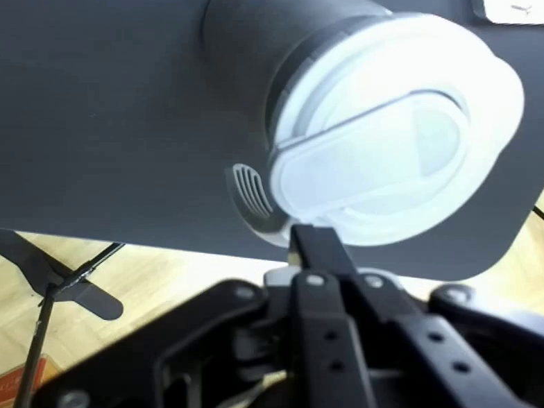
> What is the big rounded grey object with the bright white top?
A lidded container
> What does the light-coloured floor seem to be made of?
Wood
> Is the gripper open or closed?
It looks closed
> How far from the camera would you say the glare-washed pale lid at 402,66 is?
16.7 cm
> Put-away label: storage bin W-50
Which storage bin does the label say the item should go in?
W-50
